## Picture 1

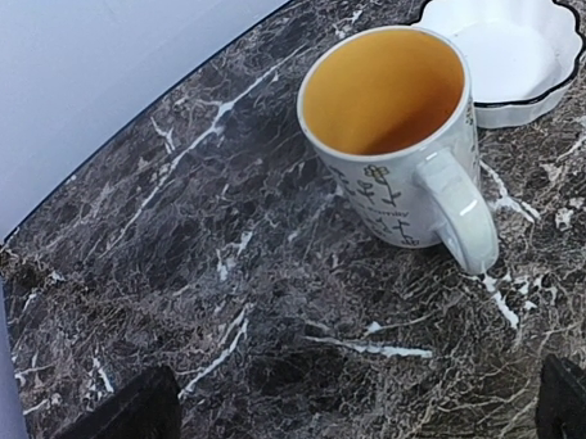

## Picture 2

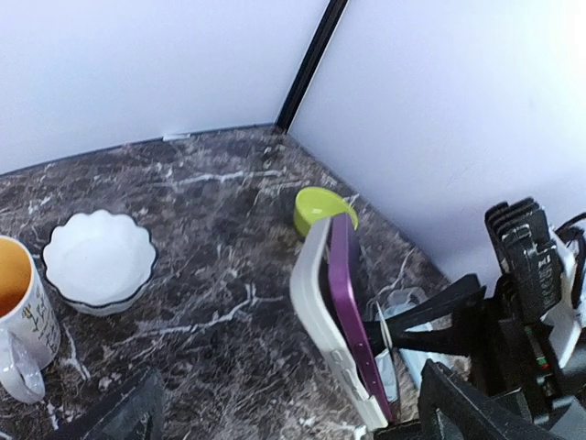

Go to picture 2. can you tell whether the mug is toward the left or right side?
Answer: left
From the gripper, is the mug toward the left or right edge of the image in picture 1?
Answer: right
